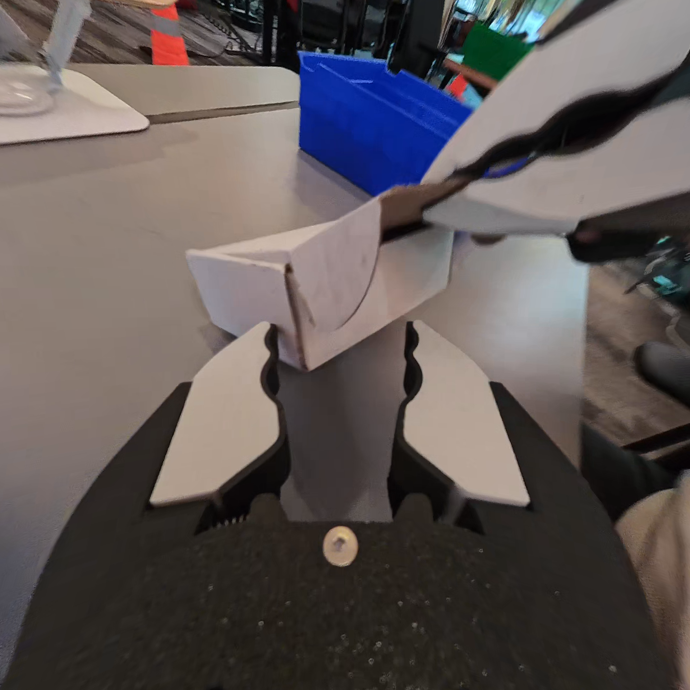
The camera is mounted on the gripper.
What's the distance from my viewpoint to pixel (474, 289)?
13.2 in.

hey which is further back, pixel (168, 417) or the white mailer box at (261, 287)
The white mailer box at (261, 287).

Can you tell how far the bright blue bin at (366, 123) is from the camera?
13.9 in.

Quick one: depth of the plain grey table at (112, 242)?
9.2 in.

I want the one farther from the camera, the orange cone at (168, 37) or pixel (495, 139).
The orange cone at (168, 37).

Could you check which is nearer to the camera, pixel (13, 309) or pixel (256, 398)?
Pixel (256, 398).

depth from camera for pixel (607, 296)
76.9 in.

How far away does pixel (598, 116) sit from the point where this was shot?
4.0 in.

